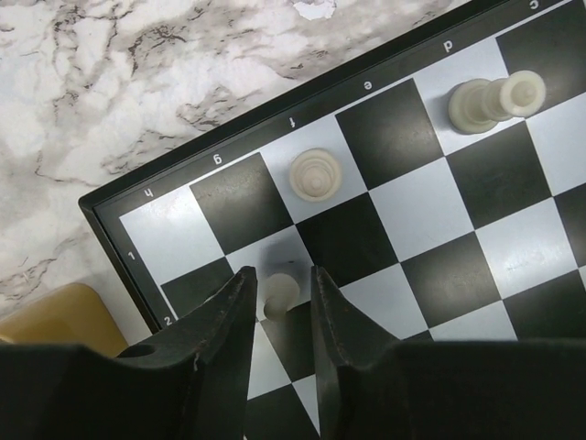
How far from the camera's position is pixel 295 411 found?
17.5 cm

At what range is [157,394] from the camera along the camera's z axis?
48mm

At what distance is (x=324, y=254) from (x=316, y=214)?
0.054ft

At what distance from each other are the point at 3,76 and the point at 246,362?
0.533 feet

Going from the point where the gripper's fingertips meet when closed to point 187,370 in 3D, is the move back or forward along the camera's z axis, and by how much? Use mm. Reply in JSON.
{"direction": "back", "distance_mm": 90}

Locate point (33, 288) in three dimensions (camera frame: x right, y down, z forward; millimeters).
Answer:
(-125, 33, 192)

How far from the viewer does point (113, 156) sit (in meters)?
0.177

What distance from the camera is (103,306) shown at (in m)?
0.188

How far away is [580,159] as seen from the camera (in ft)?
0.478

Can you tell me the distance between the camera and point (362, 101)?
148 millimetres

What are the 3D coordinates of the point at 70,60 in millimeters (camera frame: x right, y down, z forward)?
(-95, -68, 170)

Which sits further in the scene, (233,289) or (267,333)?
(267,333)

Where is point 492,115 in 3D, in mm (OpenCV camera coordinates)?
(61, -32, 120)

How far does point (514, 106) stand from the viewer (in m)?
0.109

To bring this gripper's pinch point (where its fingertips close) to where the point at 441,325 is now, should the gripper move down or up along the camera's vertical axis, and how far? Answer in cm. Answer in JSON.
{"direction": "down", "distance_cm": 2.3}

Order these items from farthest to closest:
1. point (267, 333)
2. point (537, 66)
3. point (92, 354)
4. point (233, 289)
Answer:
1. point (267, 333)
2. point (537, 66)
3. point (233, 289)
4. point (92, 354)

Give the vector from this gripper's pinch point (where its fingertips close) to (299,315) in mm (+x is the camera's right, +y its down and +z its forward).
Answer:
(7, 20, 17)

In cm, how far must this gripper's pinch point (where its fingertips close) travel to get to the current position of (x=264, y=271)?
1.7

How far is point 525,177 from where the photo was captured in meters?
0.148

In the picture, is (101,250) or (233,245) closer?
(233,245)

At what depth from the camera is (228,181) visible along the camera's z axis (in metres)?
0.158

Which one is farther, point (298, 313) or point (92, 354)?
point (298, 313)

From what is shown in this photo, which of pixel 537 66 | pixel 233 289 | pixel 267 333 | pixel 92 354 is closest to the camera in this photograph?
pixel 92 354

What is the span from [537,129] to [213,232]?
0.428 feet

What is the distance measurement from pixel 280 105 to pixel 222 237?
0.187 feet

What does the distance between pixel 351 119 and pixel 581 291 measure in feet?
0.379

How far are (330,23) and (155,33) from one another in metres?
0.072
